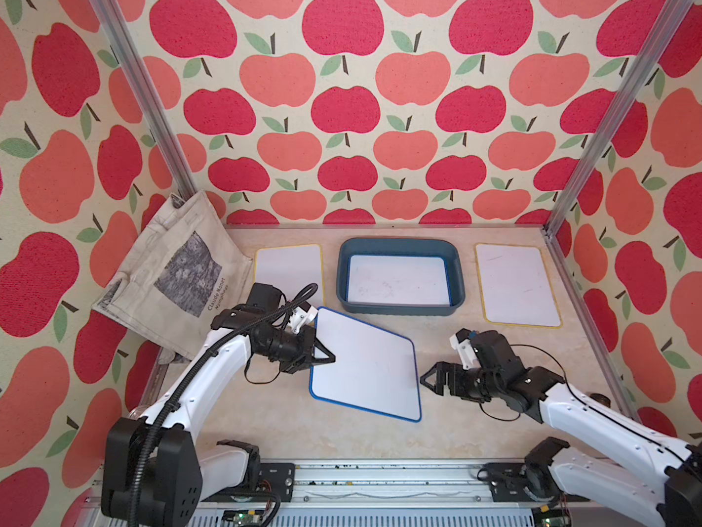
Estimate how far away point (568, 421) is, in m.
0.55
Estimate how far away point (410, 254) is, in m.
1.15
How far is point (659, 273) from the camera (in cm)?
81.6
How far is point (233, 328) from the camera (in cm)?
57.9
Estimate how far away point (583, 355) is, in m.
0.94
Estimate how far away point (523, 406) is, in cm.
60.2
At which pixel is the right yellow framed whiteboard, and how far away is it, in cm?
(516, 288), 106.8 cm
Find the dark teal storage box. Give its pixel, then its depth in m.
(448, 247), 1.086 m
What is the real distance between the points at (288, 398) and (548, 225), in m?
1.01
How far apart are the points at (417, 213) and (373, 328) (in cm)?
50.0
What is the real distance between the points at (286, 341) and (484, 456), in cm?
50.4
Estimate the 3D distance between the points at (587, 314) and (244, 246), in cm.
107.2
